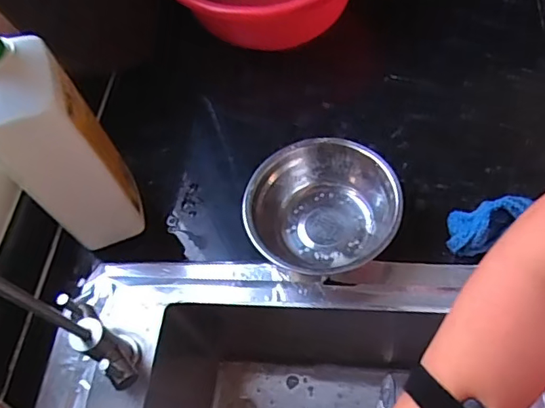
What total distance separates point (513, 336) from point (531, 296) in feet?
0.09

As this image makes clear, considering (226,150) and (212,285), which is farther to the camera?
(226,150)

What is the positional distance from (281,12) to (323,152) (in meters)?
0.19

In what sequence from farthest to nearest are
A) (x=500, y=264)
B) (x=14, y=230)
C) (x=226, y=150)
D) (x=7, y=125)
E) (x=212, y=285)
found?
(x=226, y=150)
(x=212, y=285)
(x=14, y=230)
(x=7, y=125)
(x=500, y=264)

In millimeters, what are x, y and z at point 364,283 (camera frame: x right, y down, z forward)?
(97, 84, 547)

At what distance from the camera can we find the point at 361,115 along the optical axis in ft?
2.13

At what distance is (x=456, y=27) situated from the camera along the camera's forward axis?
2.352ft

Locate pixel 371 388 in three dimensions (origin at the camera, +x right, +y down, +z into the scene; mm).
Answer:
(130, 242, 680)

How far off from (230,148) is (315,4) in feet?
0.66

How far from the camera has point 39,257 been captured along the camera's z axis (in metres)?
0.54

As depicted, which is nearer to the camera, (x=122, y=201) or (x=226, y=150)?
(x=122, y=201)

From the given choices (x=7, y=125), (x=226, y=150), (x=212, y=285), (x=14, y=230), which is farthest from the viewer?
(x=226, y=150)

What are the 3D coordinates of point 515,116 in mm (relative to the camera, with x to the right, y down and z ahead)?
(297, -107, 617)

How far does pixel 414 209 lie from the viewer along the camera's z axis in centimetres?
57.4

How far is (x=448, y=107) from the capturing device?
2.104 feet

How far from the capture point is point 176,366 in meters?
0.78

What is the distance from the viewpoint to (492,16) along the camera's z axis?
0.70m

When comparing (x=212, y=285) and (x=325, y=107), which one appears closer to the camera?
(x=212, y=285)

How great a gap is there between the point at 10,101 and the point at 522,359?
0.40 meters

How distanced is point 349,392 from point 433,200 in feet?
0.93

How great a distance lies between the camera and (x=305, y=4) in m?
0.63

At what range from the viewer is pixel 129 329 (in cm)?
55.6

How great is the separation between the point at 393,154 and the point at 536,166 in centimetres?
16.2
